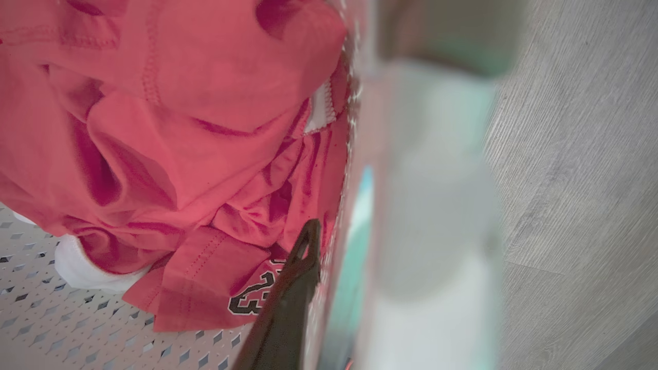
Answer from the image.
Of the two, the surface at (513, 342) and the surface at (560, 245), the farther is the surface at (513, 342).
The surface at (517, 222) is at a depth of 13.9 in.
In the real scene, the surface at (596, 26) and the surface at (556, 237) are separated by 10.8 in, point to point.
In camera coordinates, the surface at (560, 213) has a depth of 13.4 in.
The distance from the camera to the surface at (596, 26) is 10.6 in.
